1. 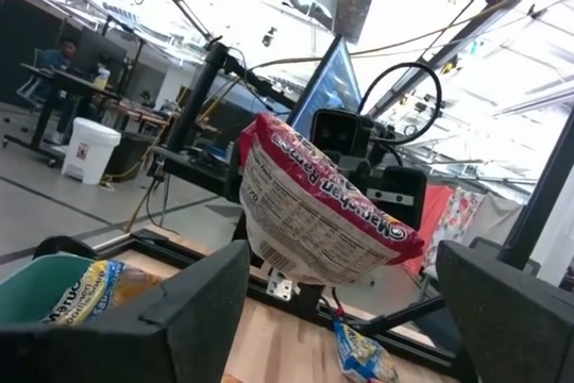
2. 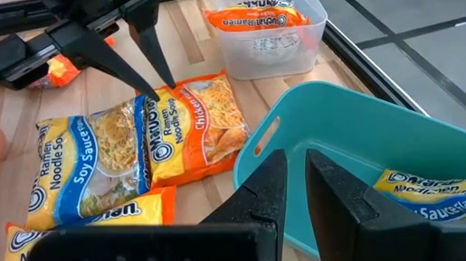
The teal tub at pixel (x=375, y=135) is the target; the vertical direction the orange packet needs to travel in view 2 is down.
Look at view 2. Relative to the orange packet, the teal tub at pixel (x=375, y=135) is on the right in the image.
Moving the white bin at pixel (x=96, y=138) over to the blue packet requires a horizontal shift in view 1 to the right.
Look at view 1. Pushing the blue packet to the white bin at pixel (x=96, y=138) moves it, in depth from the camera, farther
